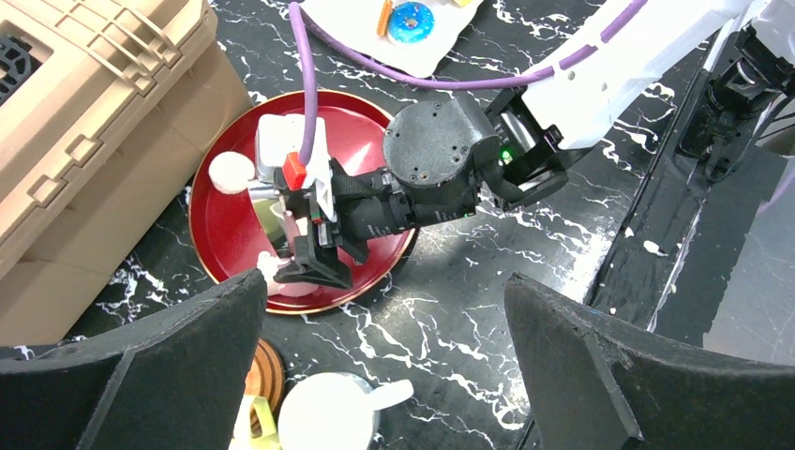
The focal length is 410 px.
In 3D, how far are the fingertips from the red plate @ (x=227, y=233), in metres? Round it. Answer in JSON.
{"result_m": 0.43}
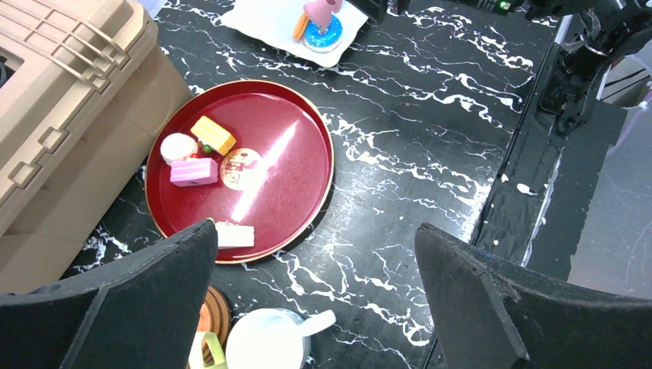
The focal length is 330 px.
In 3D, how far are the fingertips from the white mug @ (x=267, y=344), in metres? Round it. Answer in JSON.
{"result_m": 0.27}
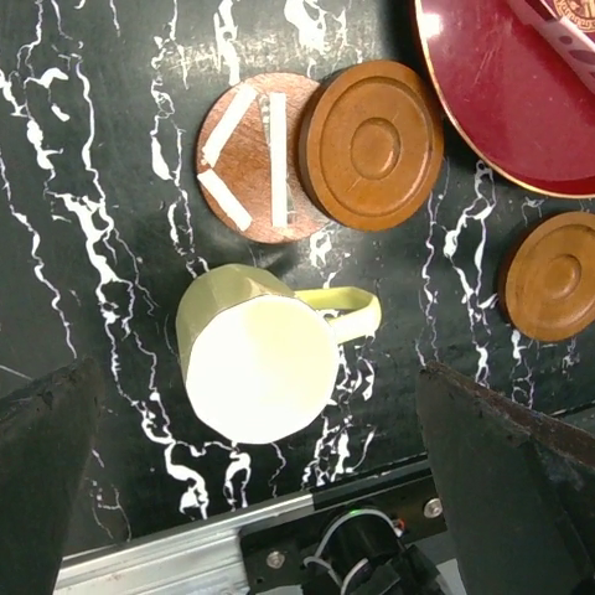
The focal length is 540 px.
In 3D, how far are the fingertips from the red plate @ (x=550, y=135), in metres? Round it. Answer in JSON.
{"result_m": 0.36}
